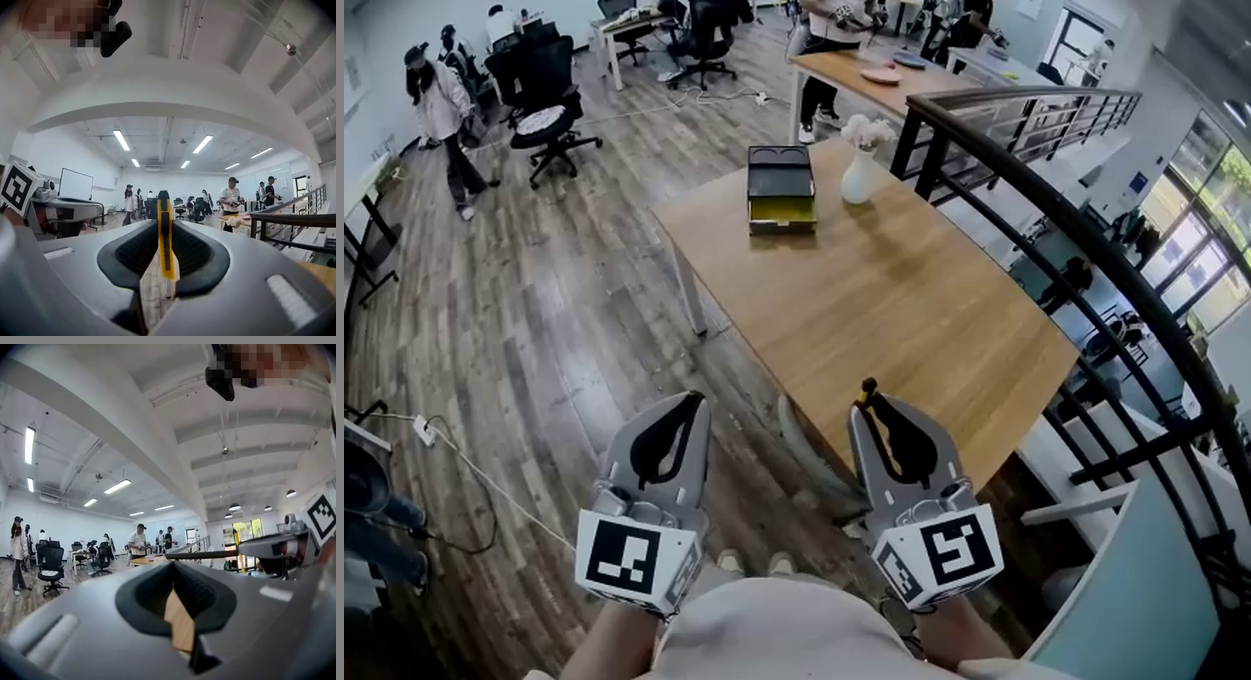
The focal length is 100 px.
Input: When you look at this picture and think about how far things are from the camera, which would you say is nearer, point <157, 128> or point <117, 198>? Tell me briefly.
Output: Of point <157, 128> and point <117, 198>, the one in front from the camera's view is point <157, 128>.
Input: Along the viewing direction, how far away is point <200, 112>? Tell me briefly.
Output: The camera is separated from point <200, 112> by 106 centimeters.
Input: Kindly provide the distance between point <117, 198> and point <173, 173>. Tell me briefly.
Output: A string stretched from point <117, 198> to point <173, 173> would measure 386 centimeters.
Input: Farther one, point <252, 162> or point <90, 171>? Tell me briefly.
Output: When point <252, 162> and point <90, 171> are compared by camera distance, the farther is point <252, 162>.
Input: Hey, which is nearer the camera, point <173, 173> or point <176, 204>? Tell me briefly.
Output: Between point <173, 173> and point <176, 204>, the one closer to the camera is point <176, 204>.
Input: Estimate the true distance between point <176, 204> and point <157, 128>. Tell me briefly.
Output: Going straight from point <176, 204> to point <157, 128> covers 387 centimeters.
